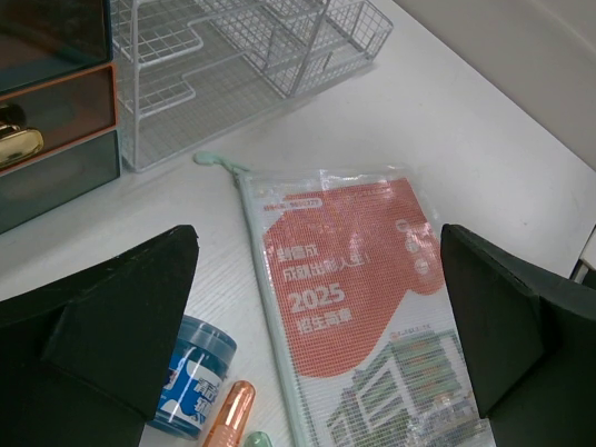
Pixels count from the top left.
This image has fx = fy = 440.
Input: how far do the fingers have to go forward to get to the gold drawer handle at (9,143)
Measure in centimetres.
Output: 12.1 centimetres
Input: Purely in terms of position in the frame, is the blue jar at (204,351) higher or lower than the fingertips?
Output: lower
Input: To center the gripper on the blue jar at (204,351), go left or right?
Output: left
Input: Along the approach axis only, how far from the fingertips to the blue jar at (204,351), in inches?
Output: 1.0 inches
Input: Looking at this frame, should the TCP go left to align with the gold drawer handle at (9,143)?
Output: yep
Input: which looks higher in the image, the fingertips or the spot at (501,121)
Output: the spot at (501,121)
